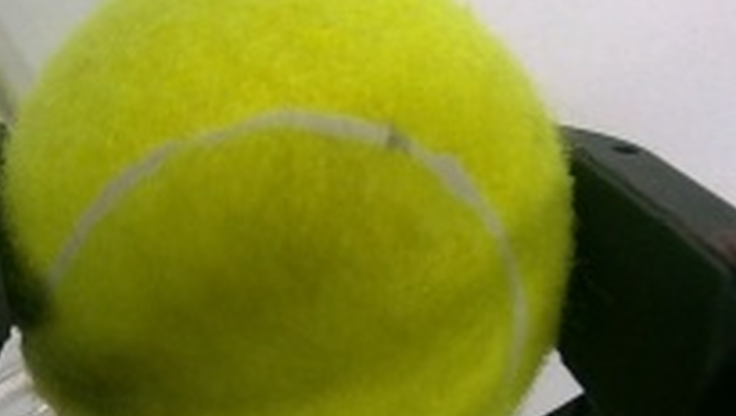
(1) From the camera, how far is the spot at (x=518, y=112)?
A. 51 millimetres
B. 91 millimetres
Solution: B
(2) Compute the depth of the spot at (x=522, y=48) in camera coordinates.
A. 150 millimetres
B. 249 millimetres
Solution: B
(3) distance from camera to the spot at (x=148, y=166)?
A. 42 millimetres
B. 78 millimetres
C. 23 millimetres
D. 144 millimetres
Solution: B
